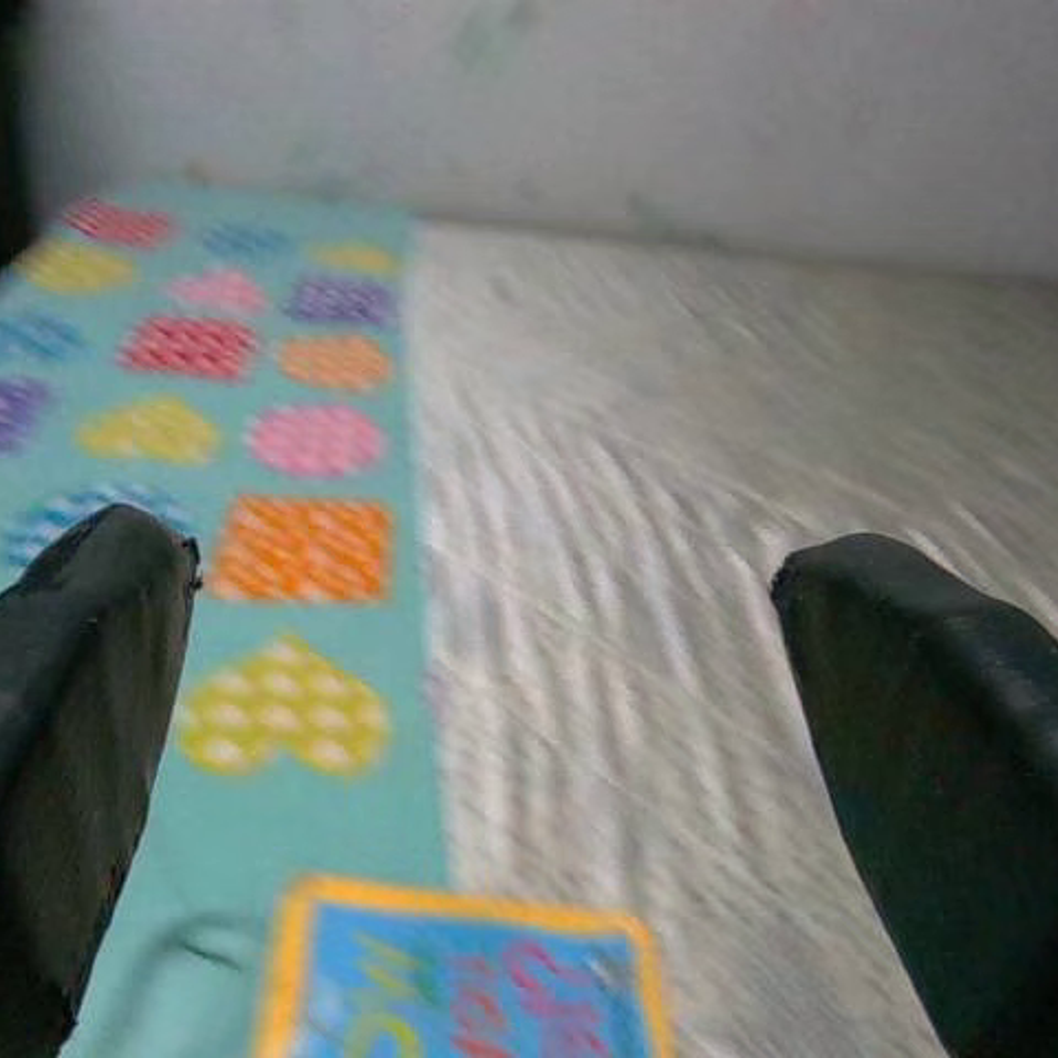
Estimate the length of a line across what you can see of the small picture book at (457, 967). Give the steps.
Actual span ≈ 18.3 cm
Edge pixels: (270, 967), (655, 967)
Apparent span = 655 - 270 = 385 px
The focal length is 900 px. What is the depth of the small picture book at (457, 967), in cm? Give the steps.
Depth = focal length × actual span / apparent span = 900 × 18.3 / 385 = 42.8 cm
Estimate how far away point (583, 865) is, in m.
0.479
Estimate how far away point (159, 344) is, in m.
0.938
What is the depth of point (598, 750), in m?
0.546
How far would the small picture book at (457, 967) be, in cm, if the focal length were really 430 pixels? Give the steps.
Depth = focal length × actual span / apparent span = 430 × 18.3 / 385 = 20.4 cm
